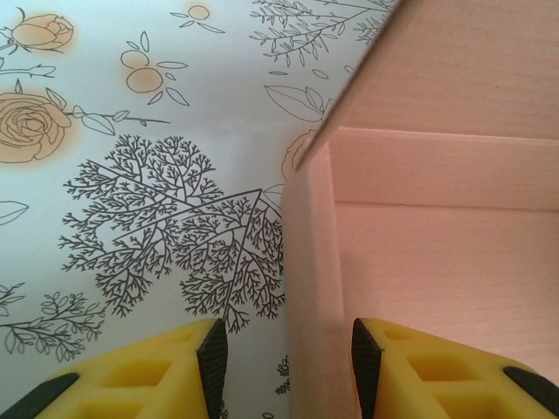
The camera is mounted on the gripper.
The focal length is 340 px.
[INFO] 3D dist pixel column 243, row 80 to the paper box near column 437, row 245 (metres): 0.10
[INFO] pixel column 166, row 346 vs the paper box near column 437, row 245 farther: paper box near column 437, row 245
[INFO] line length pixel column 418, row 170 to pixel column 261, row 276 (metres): 0.06
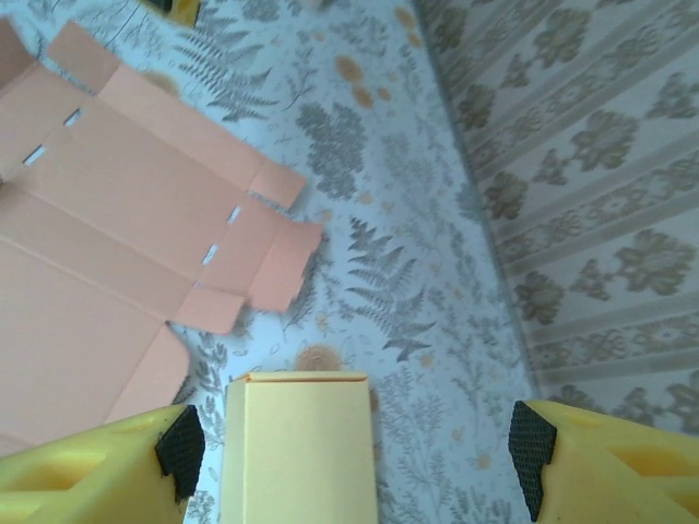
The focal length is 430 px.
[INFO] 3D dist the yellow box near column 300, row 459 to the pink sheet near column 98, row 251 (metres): 0.21
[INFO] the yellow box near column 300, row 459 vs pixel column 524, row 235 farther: pixel column 524, row 235
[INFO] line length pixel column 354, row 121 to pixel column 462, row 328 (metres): 0.27
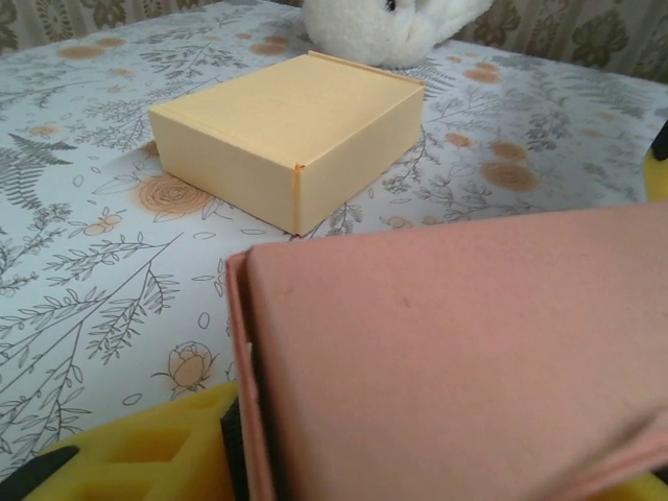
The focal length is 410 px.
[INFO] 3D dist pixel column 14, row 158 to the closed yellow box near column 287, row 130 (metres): 0.17
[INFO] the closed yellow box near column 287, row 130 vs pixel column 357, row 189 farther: pixel column 357, row 189
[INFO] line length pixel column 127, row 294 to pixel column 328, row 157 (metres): 0.11
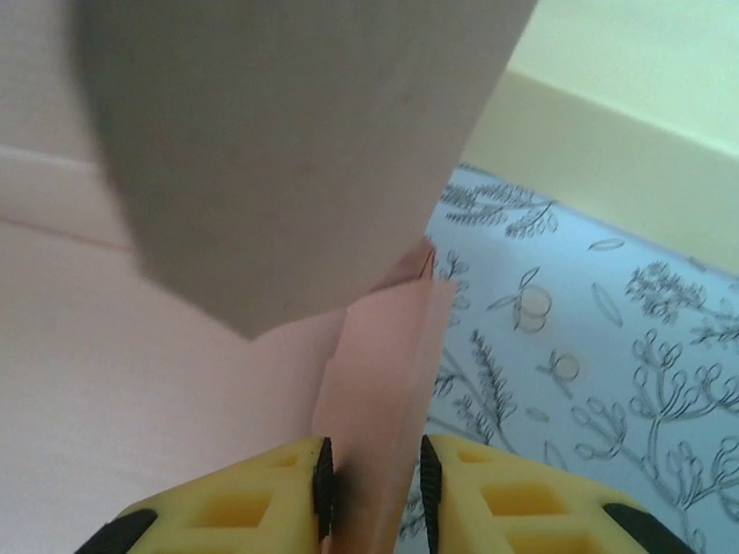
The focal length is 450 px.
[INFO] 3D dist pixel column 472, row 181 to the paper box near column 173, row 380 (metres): 0.10
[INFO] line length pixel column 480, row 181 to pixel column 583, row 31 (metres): 0.05
